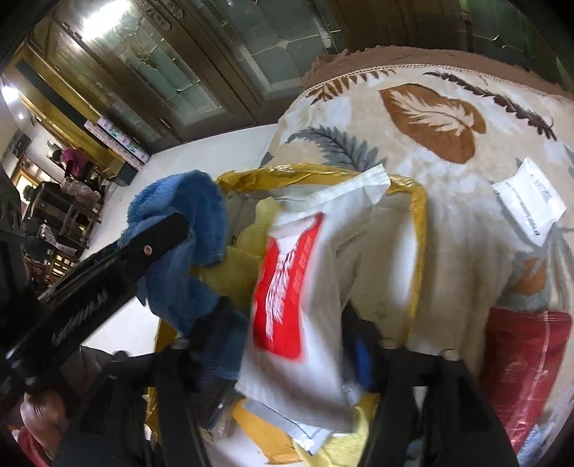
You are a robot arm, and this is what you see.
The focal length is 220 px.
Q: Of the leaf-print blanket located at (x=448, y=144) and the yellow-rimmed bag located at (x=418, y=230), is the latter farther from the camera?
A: No
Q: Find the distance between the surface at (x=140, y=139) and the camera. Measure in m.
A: Around 1.720 m
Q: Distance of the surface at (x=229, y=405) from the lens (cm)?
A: Around 12.9 cm
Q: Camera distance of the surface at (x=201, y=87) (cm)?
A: Around 94.9 cm
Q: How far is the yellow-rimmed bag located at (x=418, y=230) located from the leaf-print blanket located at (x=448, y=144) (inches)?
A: Around 4.7 in
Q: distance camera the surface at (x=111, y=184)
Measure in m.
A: Around 2.560 m
